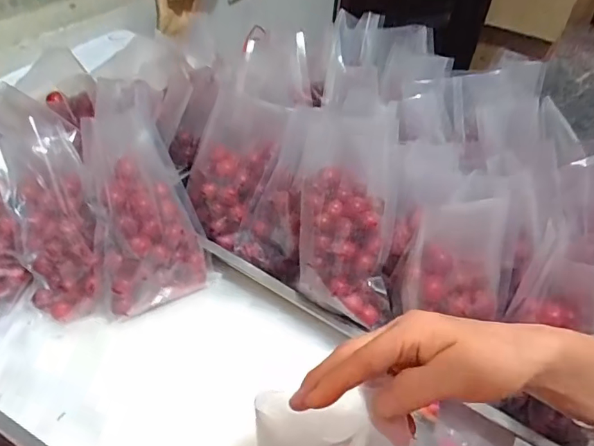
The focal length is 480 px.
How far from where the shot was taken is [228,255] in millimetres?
560

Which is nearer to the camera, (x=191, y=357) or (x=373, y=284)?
(x=373, y=284)

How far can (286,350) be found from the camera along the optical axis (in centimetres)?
53.0

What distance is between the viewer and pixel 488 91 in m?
0.581

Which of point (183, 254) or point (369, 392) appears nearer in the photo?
point (369, 392)

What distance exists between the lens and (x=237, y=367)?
539 mm

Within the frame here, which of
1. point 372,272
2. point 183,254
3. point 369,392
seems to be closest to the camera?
point 369,392

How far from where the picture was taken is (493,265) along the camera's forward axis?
16.94 inches

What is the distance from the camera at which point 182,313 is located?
0.549 meters

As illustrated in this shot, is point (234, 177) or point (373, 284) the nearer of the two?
point (373, 284)

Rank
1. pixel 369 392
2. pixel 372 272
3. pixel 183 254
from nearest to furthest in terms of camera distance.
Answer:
pixel 369 392 < pixel 372 272 < pixel 183 254

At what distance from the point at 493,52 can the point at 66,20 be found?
1.551 metres

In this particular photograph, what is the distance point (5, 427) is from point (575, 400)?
442 millimetres

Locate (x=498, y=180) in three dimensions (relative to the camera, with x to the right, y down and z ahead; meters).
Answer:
(0.198, -0.042, 0.478)

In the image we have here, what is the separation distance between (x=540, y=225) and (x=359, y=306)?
188 mm

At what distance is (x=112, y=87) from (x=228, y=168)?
0.152 meters

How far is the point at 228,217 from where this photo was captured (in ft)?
1.879

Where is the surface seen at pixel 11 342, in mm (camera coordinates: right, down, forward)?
(-303, 127, 515)

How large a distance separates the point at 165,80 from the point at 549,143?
0.481 meters

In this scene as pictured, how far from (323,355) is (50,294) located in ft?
0.998

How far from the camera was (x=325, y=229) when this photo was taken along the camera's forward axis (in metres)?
0.466

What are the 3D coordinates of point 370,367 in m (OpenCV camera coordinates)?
(0.041, 0.080, 0.268)

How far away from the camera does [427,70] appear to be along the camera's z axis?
1.896 feet
